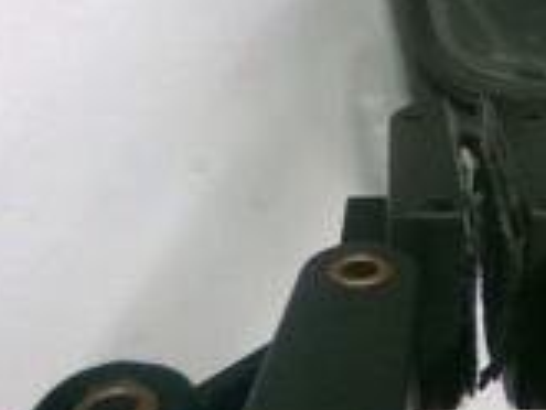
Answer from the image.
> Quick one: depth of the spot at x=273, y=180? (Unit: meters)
Maybe 0.227 meters.
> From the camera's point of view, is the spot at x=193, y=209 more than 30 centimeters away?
No
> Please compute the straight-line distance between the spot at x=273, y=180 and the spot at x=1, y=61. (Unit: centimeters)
roughly 9.2 centimeters
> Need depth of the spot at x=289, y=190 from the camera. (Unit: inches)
About 8.9 inches.
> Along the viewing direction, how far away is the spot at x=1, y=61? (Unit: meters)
0.241 meters from the camera.
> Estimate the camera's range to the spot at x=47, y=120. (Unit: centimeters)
I'd say 23.3 centimeters.
